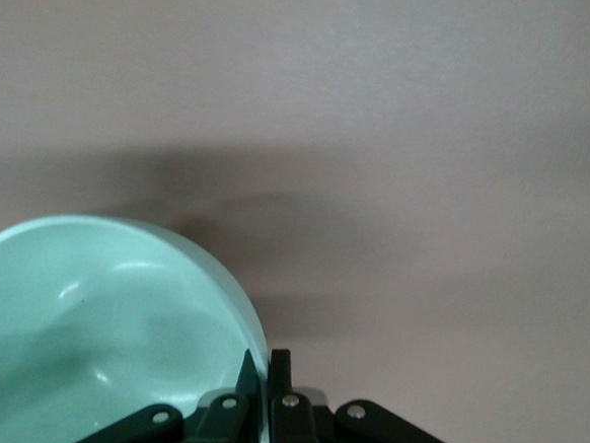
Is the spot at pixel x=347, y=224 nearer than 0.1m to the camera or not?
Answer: nope
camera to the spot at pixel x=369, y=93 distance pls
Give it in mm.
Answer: 193mm from the camera.
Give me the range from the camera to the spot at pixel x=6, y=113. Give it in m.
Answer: Around 0.191m.
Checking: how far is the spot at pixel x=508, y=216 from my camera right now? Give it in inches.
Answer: Somewhere near 8.2in.
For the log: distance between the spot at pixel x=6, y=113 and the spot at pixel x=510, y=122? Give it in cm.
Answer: They're about 25.0cm apart.
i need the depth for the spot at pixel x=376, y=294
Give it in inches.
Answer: Roughly 8.6in.
